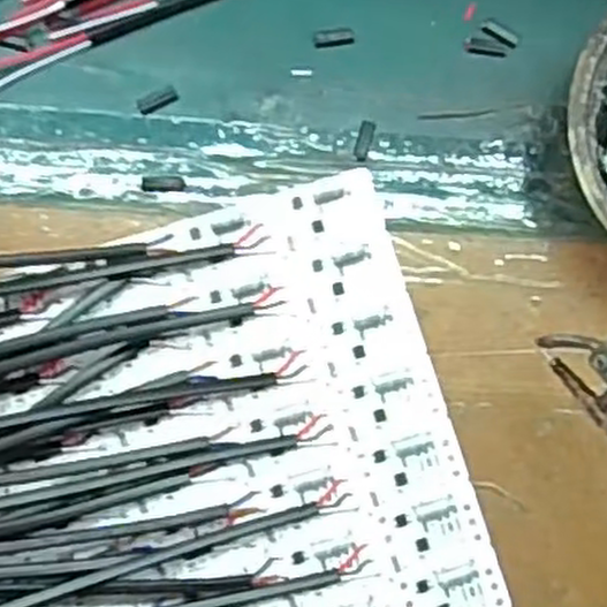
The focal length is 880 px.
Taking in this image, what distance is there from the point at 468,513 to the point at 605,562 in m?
0.057

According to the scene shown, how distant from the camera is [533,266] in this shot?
1.115 ft

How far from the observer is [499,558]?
32.3 centimetres

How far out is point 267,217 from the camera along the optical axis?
344 millimetres

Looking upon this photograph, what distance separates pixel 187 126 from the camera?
35.7 centimetres

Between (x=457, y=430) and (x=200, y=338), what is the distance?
4.08 inches

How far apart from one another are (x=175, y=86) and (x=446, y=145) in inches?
4.30

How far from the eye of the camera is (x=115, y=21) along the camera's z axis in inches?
14.20

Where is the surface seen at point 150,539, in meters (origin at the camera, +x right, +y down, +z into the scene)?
(-0.054, 0.086, 0.329)

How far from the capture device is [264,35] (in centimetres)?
36.0

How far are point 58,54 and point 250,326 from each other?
0.130 m

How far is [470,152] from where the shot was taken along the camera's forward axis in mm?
351

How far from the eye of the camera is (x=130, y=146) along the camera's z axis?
0.356 meters

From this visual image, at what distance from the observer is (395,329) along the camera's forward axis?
0.337m

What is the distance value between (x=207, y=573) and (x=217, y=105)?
0.589 ft

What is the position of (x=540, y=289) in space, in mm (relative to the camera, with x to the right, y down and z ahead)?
(94, -6, 339)

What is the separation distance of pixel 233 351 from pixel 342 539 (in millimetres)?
82

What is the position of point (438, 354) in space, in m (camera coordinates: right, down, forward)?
(0.053, 0.020, 0.336)
